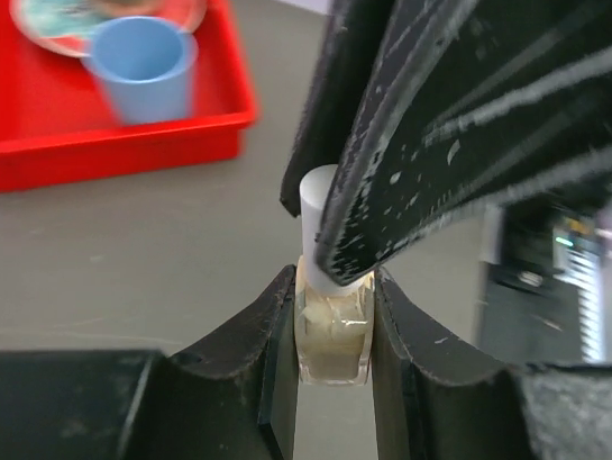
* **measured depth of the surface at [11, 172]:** 43 centimetres
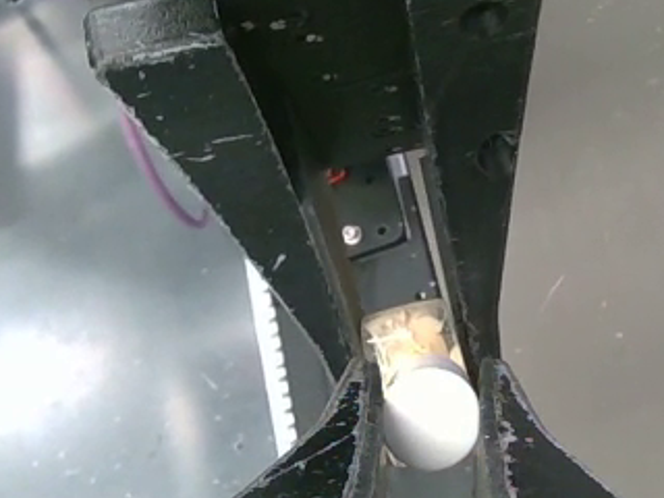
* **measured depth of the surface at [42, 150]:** 70 centimetres
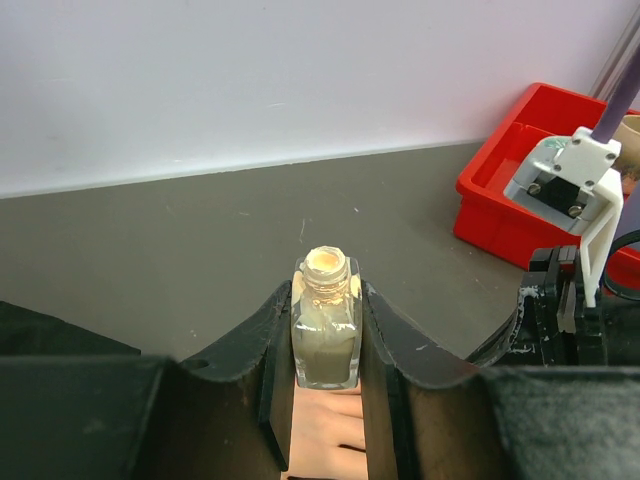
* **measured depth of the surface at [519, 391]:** 3 centimetres
